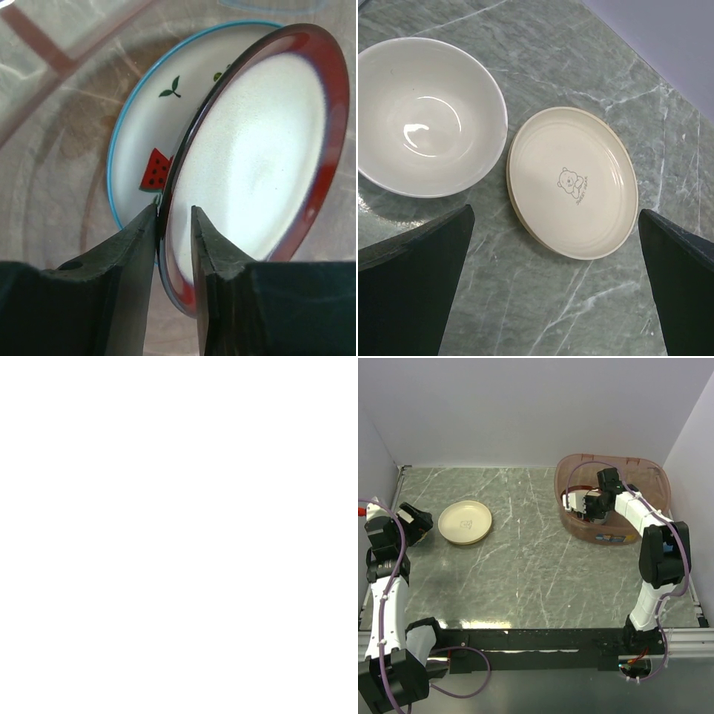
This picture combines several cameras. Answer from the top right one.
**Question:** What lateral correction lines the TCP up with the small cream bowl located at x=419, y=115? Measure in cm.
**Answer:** left: 12.5 cm

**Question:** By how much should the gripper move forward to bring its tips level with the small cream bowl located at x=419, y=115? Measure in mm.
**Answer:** around 122 mm

